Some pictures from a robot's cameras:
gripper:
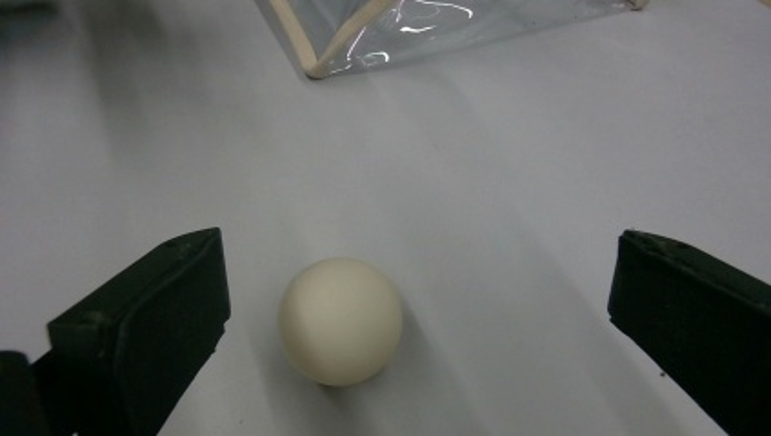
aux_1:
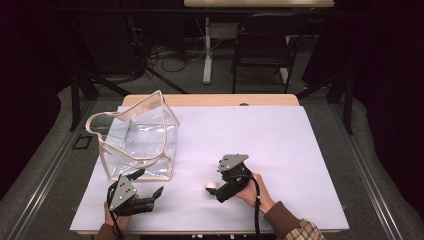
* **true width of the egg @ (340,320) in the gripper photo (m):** 0.038
